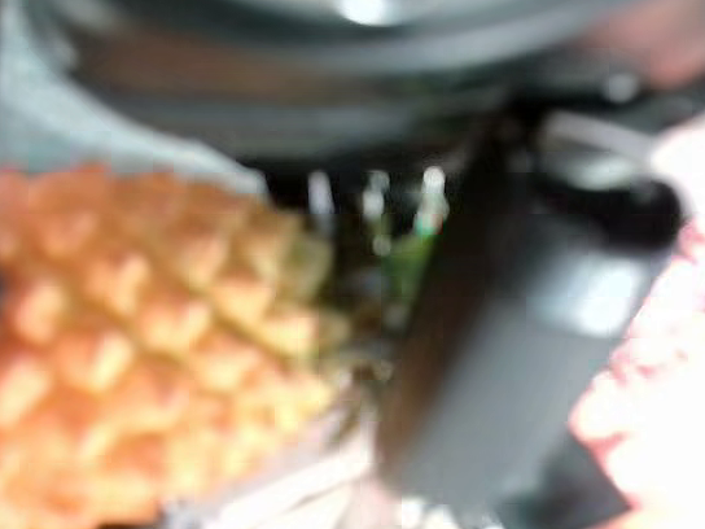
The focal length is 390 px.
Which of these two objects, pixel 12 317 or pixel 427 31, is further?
pixel 12 317

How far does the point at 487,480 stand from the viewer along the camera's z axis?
0.246 feet

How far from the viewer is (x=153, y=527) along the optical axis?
12.9cm

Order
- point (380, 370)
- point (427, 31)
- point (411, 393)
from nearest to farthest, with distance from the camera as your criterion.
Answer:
1. point (427, 31)
2. point (411, 393)
3. point (380, 370)

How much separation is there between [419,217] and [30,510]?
0.371 ft

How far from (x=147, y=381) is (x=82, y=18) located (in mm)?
83

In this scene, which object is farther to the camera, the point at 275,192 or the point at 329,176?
the point at 275,192

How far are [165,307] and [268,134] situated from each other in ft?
0.205

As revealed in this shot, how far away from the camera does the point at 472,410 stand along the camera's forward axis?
65mm

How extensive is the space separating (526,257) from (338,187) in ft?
0.227

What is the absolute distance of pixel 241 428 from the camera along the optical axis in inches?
4.25

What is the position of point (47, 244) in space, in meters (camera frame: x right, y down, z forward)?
(-0.077, -0.005, 0.105)

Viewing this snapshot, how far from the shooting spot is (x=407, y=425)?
2.87 inches

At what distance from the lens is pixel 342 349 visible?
0.099 m

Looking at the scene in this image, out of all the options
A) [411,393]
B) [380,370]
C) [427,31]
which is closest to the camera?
[427,31]

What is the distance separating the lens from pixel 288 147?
0.215 ft

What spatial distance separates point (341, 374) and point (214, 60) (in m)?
0.073

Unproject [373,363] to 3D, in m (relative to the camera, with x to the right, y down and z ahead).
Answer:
(0.005, 0.025, 0.098)

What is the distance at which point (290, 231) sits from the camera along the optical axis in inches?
3.94

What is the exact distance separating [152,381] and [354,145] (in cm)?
8.2

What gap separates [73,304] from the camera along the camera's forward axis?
9.9 centimetres

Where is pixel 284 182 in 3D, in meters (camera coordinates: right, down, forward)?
(-0.018, -0.022, 0.110)
